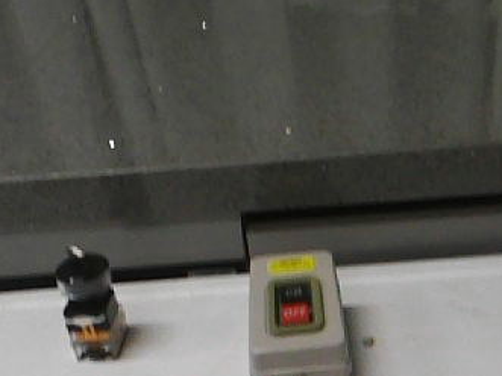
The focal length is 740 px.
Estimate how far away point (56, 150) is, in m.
0.57
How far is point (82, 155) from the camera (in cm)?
56.1
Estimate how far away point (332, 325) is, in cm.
43.4
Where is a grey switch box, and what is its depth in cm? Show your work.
Position in the image: (298, 329)
Edges: (250, 333), (345, 328)
Size in pixels = sqrt((345 - 250)**2 + (333 - 328)**2) = 95 px
Actual size ~ 5.6 cm
Depth = focal length * actual size / size in pixels = 740 * 5.6 / 95 = 43.6 cm
